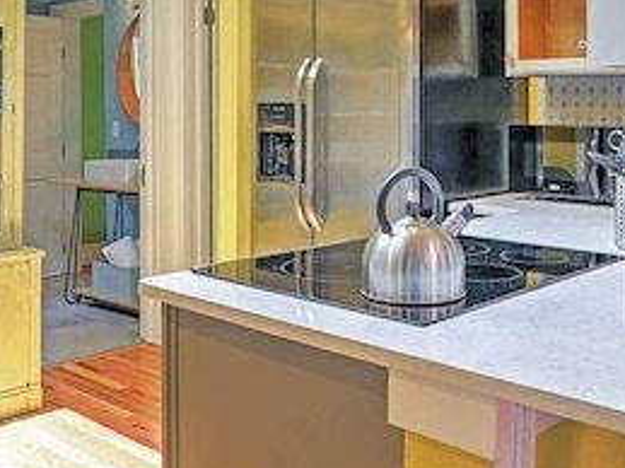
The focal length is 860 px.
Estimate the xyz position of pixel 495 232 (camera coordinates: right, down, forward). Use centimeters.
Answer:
(48, -1, 219)

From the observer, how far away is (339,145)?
3.31m

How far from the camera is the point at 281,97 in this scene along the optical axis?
3.50 meters

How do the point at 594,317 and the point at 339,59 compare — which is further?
the point at 339,59

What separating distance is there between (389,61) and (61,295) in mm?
3641

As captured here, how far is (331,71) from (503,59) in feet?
2.33

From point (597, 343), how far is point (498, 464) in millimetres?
214

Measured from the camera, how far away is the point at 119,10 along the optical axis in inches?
245

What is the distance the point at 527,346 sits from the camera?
1.18 metres

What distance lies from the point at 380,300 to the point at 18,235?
2.68 m

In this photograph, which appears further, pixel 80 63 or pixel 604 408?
pixel 80 63

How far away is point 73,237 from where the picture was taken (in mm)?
6167

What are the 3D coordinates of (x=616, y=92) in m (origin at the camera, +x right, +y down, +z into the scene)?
(1.15, -0.53, 3.13)

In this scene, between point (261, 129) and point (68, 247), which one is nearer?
point (261, 129)

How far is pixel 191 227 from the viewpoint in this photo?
451 cm

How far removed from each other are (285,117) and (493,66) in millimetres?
868

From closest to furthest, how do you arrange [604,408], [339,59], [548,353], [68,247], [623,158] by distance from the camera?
1. [604,408]
2. [548,353]
3. [623,158]
4. [339,59]
5. [68,247]

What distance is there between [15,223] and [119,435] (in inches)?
39.8

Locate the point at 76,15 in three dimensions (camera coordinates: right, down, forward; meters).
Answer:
(-1.81, -1.70, 6.64)

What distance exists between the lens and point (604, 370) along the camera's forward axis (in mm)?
1069

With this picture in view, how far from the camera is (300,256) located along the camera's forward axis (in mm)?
1857

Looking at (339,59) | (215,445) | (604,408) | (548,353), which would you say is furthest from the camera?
(339,59)

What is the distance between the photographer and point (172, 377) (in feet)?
5.54
